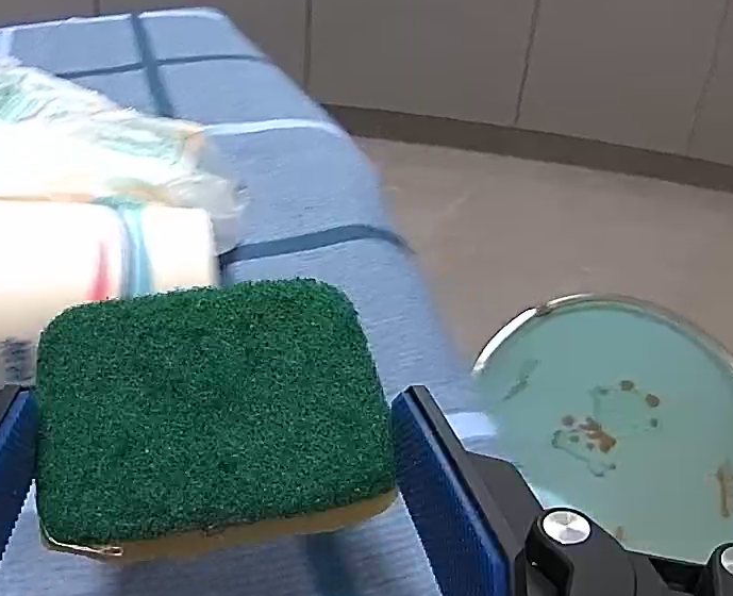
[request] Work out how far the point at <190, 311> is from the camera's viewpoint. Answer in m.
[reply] 0.131 m
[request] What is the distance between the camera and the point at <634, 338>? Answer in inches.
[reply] 16.3 in
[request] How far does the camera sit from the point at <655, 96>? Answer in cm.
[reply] 119.8 cm
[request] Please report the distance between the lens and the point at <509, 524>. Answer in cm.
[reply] 8.6 cm
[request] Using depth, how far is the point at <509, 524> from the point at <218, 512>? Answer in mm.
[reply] 50 mm
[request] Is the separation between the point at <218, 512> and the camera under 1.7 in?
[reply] Nope
